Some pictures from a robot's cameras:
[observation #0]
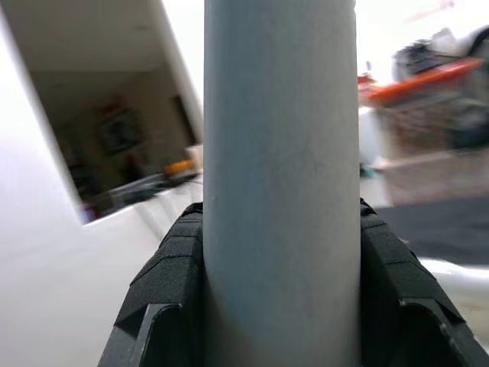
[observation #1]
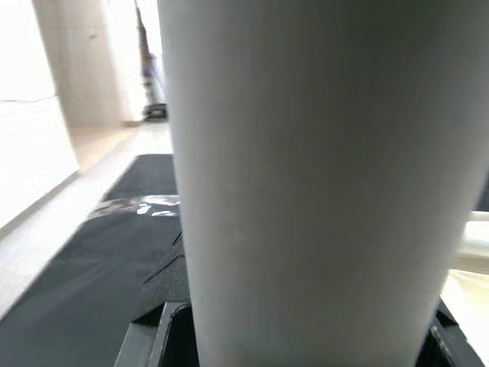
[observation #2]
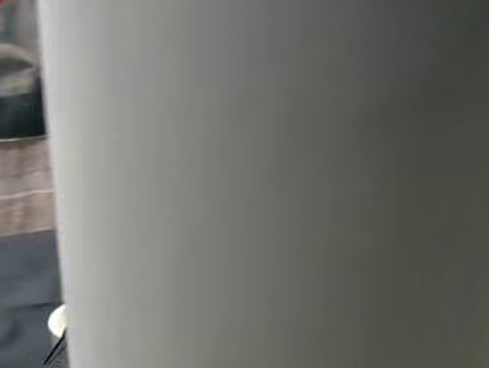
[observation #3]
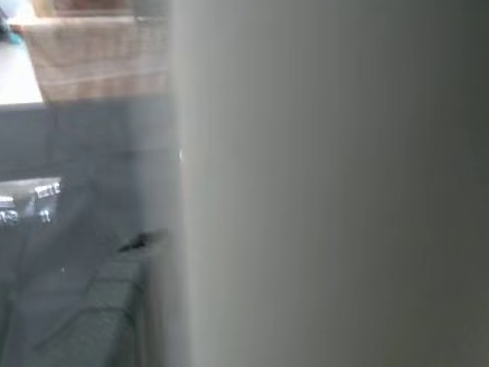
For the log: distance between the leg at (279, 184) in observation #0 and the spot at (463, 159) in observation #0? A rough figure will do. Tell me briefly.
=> Best guess: 107cm.
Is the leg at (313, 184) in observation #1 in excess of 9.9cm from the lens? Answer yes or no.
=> No
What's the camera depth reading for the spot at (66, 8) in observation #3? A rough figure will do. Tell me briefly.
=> 95cm.
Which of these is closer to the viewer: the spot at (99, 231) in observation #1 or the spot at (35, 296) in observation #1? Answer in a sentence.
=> That would be the spot at (35, 296) in observation #1.
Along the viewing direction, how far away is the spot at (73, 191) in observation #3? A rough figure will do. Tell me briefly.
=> About 42cm from the camera.
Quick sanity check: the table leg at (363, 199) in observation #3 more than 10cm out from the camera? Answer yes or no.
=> No
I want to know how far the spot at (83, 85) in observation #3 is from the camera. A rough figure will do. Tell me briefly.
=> Looks like 101cm.
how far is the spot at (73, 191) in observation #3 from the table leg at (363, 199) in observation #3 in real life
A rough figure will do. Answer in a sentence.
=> I'd say 41cm.
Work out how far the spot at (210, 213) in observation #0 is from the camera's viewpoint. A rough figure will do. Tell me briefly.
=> Maybe 7cm.
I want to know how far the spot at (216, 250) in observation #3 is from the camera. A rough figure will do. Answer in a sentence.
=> The camera is 6cm from the spot at (216, 250) in observation #3.
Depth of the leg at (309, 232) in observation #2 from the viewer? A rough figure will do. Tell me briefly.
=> Depth: 5cm.
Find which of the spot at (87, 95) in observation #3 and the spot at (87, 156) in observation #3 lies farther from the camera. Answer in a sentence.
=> The spot at (87, 95) in observation #3 is the more distant one.
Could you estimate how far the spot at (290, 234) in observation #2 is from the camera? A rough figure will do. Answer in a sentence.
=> The camera is 5cm from the spot at (290, 234) in observation #2.
